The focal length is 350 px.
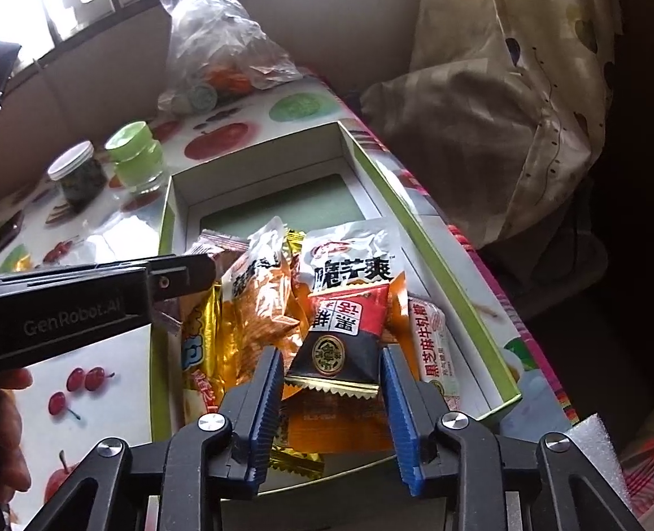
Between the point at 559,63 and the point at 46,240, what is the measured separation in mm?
721

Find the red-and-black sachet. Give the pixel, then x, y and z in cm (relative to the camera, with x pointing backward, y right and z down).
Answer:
(341, 333), at (-12.0, 0.5, 2.4)

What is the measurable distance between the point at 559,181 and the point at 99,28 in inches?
31.80

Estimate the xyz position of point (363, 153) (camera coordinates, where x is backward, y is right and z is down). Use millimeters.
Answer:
(-226, 25, -75)

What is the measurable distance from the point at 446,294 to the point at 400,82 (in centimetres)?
52.9

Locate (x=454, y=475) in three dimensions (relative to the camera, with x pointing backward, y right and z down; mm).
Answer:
(-64, 28, 47)

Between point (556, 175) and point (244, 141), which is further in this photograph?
point (556, 175)

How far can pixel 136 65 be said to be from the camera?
47.9 cm

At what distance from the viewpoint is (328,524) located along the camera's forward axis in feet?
0.384

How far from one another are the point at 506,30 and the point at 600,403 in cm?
70.6

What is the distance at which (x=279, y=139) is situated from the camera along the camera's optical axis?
265 millimetres

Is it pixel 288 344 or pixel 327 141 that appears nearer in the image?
pixel 288 344

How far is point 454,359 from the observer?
0.504ft

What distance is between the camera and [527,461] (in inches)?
2.51

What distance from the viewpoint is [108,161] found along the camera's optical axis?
1.402ft

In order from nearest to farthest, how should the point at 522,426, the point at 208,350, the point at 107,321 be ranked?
the point at 107,321, the point at 522,426, the point at 208,350

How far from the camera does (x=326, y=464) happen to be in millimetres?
133

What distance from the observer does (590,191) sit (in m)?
0.509
